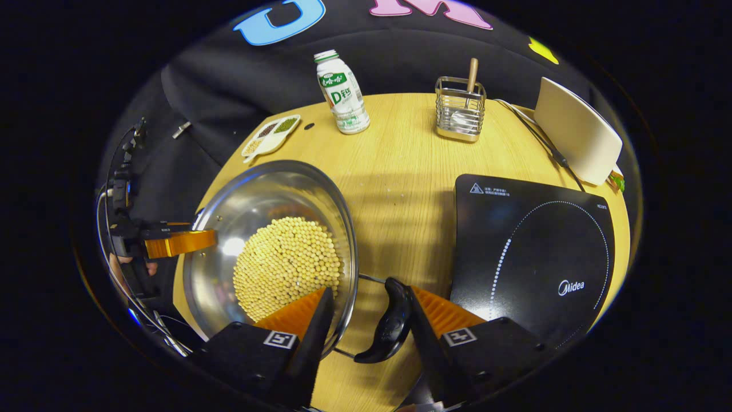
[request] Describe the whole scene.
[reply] A light wooden table is set up like a small cooking station, with a shiny metal pan holding many small, round, pale yellow pieces and a Midea cooktop beside it. Towards the back are a bottle, a small divided dish and a wire basket, with dark fabric behind them. Parts of grippers with orange tips reach in from the edges of the view.
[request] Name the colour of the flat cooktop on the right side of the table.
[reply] Black
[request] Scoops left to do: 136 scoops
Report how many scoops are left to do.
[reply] 136 scoops
[request] Along the viewing direction, how far away is the pot at (x=268, y=189) (metres)? No need to be exact.
[reply] 0.21m
[request] is the surface at (x=222, y=163) further away than 1m from cam
[reply] No
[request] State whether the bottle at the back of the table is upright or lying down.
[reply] Upright
[request] Is the camera closer to the surface at (x=225, y=300) than to the surface at (x=499, y=145)?
[reply] Yes
